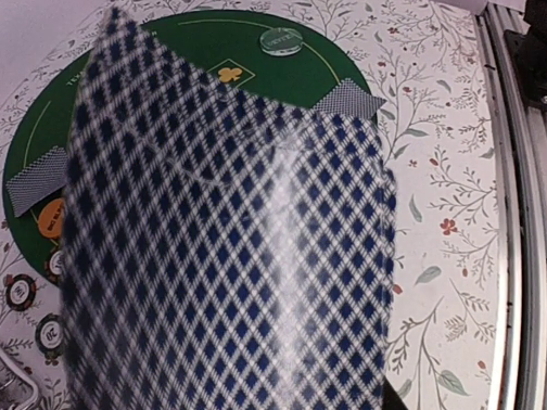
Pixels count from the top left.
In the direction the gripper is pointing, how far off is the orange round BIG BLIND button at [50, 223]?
0.224 m
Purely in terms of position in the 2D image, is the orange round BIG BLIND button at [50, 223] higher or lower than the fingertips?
Higher
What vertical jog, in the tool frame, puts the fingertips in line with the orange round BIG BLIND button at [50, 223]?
0.097 m down
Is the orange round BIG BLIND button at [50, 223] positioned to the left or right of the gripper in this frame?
Left
